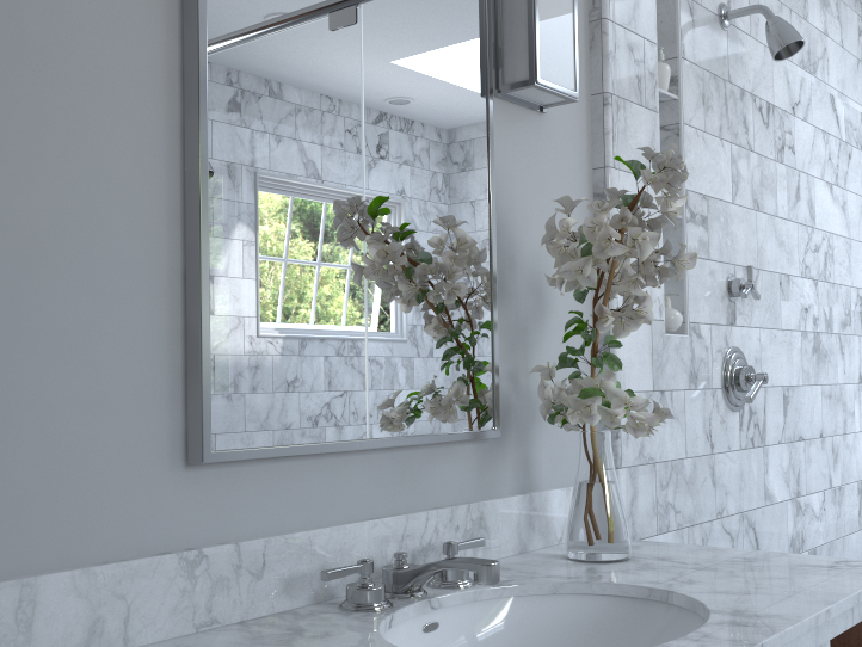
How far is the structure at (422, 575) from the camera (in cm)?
162.5
